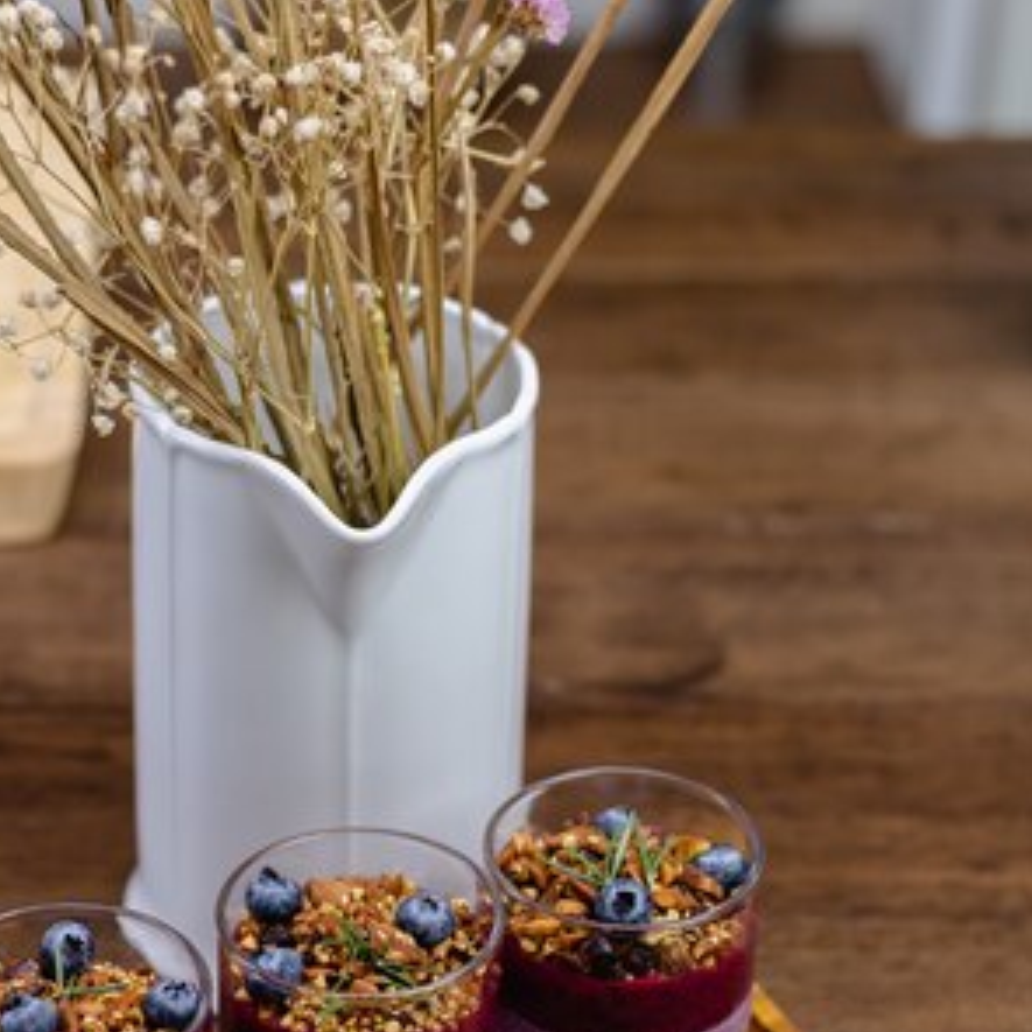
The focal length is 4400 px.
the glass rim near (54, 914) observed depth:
109.4 cm.
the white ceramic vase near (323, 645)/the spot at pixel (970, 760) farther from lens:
The spot at pixel (970, 760).
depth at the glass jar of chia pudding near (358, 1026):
105.6 cm.
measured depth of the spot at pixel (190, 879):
116.7 cm.
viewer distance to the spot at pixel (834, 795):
129.0 cm.
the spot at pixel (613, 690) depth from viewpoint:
134.7 cm.
